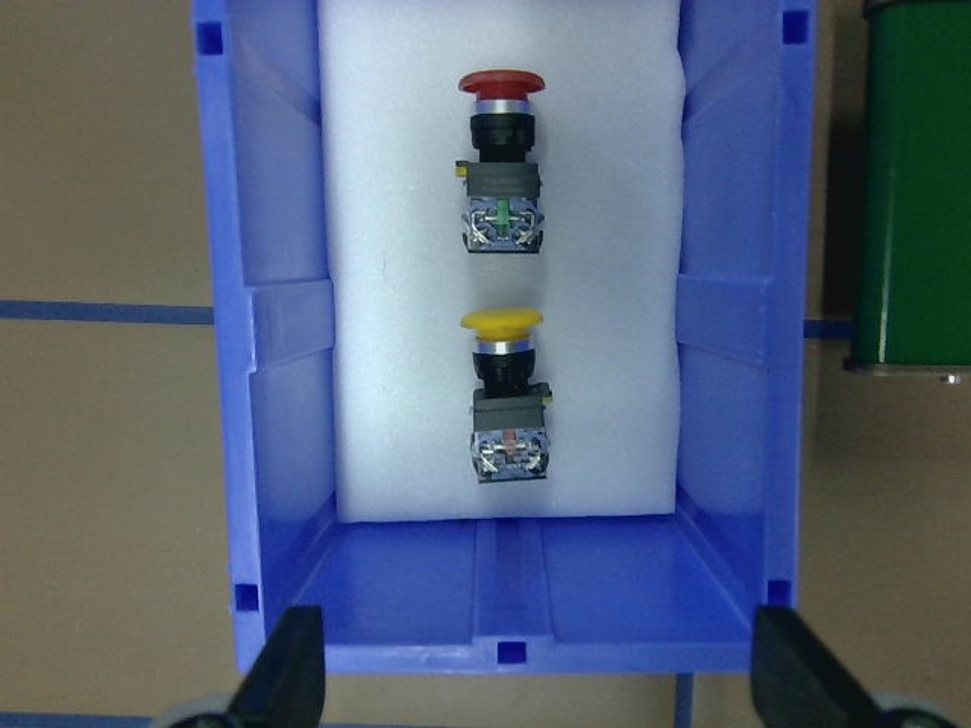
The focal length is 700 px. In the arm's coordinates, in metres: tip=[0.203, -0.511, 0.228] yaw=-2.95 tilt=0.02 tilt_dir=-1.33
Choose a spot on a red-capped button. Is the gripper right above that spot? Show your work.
Red-capped button: pixel (490, 84)
Spot straight below the gripper: (519, 456)
Error right in the image ≈ -0.011 m
Error up in the image ≈ 0.164 m
Image right, in the arm's axes = (cos(yaw), sin(yaw)) = (cos(-2.95), sin(-2.95)) = (-0.982, -0.190)
Image up, in the arm's axes = (-sin(yaw), cos(yaw)) = (0.190, -0.982)
Move = error right * image right + error up * image up = -0.011 * (-0.982, -0.190) + 0.164 * (0.190, -0.982) = (0.042, -0.159) m
New position = tip + move = (0.203, -0.511) + (0.042, -0.159) = (0.245, -0.670) m
Length of the move = sqrt(0.042^2 + (-0.159)^2) = 0.164 m
Lined up (within 0.02 m)? 0.164 >= 0.02, so no
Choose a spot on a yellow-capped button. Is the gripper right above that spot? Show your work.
Yellow-capped button: pixel (496, 325)
Spot straight below the gripper: (519, 456)
Error right in the image ≈ -0.010 m
Error up in the image ≈ 0.060 m
Image right, in the arm's axes = (cos(yaw), sin(yaw)) = (cos(-2.95), sin(-2.95)) = (-0.982, -0.190)
Image up, in the arm's axes = (-sin(yaw), cos(yaw)) = (0.190, -0.982)
Move = error right * image right + error up * image up = -0.010 * (-0.982, -0.190) + 0.060 * (0.190, -0.982) = (0.021, -0.057) m
New position = tip + move = (0.203, -0.511) + (0.021, -0.057) = (0.224, -0.568) m
Length of the move = sqrt(0.021^2 + (-0.057)^2) = 0.061 m
Lined up (within 0.02 m)? 0.061 >= 0.02, so no
